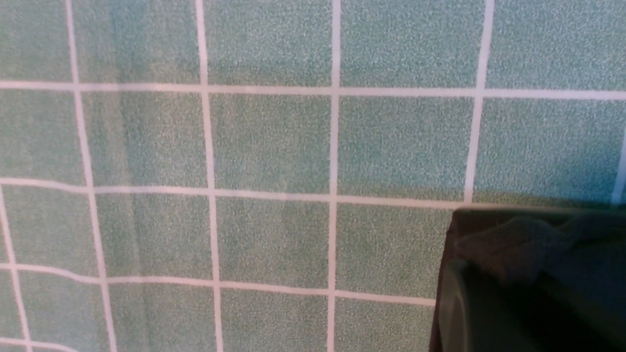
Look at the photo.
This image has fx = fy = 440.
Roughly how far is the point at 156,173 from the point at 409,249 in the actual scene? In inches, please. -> approx. 3.9 inches
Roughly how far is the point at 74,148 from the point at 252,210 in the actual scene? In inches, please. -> approx. 2.9 inches
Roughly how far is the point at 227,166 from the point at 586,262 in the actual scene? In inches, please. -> approx. 5.1 inches
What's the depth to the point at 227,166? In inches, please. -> approx. 6.5 inches
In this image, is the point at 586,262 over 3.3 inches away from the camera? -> yes
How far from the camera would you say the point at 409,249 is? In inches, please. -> approx. 6.4 inches
